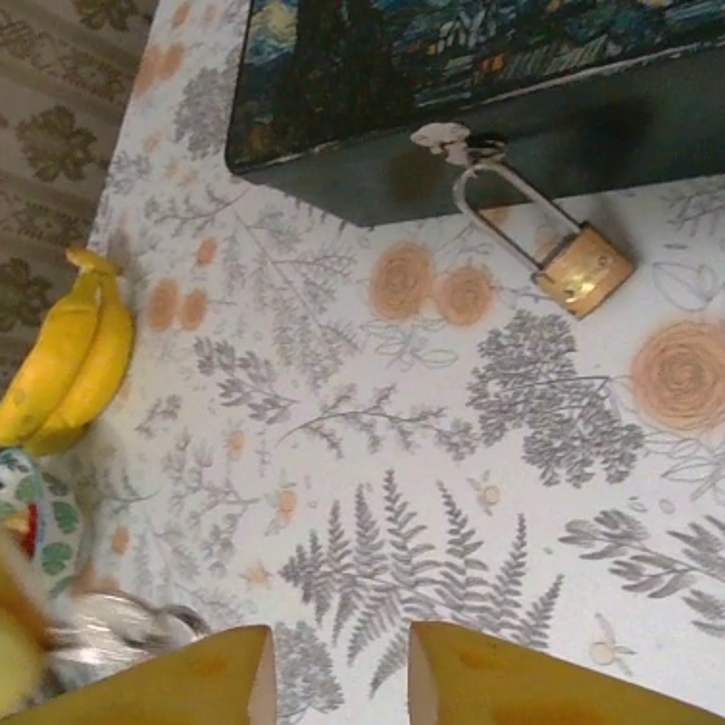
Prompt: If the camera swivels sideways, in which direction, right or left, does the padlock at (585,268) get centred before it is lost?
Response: right

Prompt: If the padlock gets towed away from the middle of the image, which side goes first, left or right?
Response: right

